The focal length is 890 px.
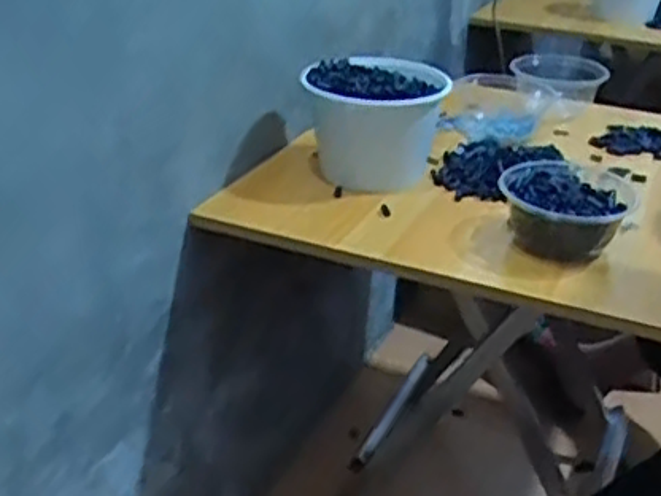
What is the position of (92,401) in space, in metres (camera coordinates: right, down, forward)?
(-0.228, 0.147, 0.855)

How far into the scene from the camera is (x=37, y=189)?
2.688 ft

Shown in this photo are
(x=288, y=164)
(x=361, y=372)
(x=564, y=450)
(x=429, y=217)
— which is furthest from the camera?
(x=361, y=372)

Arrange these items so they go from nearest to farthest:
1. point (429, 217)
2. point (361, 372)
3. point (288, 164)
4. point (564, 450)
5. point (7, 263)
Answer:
1. point (7, 263)
2. point (429, 217)
3. point (288, 164)
4. point (564, 450)
5. point (361, 372)

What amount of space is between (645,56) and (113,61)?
42.99 inches

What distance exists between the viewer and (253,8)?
1028 millimetres

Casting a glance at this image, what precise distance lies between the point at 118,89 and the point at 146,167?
3.36 inches

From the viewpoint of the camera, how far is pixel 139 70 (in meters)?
0.923

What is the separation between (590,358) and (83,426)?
80.6 cm

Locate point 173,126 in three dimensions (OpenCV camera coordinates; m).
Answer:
(-0.169, -0.131, 0.961)

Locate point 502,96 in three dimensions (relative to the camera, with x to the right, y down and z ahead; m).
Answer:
(0.240, -0.211, 1.228)

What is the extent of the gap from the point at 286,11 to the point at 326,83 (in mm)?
169

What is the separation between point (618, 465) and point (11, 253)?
0.925 metres

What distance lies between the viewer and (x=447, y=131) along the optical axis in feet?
3.627

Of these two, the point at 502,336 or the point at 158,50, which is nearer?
the point at 158,50

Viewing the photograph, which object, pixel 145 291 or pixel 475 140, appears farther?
pixel 475 140

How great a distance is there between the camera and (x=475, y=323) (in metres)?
1.017

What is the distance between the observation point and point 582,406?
1.341 metres

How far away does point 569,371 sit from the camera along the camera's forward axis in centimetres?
134.8

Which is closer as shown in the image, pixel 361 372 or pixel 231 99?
pixel 231 99

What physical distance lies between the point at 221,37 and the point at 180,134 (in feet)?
0.416

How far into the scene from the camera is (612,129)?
1.142 metres

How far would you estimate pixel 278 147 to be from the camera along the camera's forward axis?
1084mm
